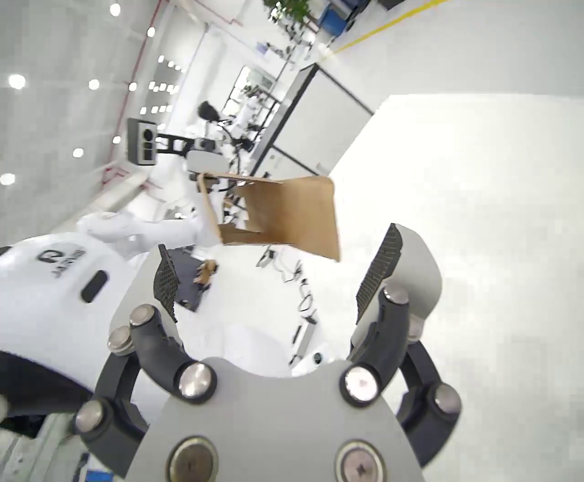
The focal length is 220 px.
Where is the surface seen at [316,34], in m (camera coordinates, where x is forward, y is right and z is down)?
(4.825, 0.821, -4.667)

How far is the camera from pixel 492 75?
114.8cm

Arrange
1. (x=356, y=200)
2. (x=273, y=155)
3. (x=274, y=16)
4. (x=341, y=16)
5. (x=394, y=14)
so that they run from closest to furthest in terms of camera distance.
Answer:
1. (x=356, y=200)
2. (x=273, y=155)
3. (x=394, y=14)
4. (x=341, y=16)
5. (x=274, y=16)

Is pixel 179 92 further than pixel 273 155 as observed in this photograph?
Yes

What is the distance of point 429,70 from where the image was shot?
1689 mm

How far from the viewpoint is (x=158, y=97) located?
5892 millimetres

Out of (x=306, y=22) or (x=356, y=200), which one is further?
(x=306, y=22)

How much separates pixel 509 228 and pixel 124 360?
0.420m

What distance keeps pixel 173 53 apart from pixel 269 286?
660.3 cm

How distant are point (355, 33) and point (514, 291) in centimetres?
549.7

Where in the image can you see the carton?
(292, 214)

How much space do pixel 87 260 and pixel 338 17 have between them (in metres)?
6.207

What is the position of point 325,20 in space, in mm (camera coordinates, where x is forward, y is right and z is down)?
(4299, 926, -4519)

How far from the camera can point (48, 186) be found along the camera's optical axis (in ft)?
13.567

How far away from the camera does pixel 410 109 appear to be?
1.868 feet

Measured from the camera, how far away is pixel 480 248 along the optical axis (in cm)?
29.8

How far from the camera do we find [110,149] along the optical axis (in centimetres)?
553.2

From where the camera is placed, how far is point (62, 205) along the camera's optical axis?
474.0 centimetres
